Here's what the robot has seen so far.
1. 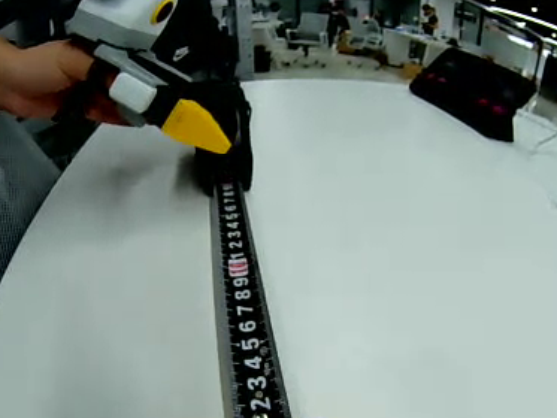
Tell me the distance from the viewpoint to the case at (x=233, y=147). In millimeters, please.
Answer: 240
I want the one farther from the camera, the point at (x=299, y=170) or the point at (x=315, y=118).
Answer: point at (x=315, y=118)
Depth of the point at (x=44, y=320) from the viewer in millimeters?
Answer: 152
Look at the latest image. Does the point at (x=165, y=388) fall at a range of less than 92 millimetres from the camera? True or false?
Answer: False
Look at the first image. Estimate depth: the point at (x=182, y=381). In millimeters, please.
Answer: 128
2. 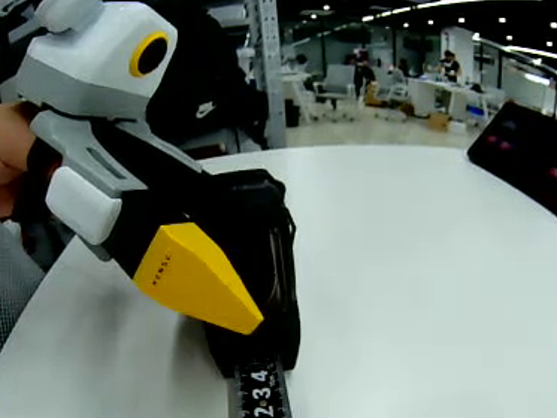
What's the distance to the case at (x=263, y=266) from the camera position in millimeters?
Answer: 140
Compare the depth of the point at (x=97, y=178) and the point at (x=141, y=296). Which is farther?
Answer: point at (x=141, y=296)
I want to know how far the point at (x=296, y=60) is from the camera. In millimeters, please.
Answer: 5140
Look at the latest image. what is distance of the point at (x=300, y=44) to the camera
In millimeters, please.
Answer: 5134
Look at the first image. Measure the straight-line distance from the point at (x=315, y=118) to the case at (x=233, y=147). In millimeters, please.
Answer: 200
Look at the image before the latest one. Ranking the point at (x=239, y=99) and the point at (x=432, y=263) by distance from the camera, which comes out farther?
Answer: point at (x=239, y=99)
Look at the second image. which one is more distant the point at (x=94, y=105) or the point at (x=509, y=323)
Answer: point at (x=509, y=323)
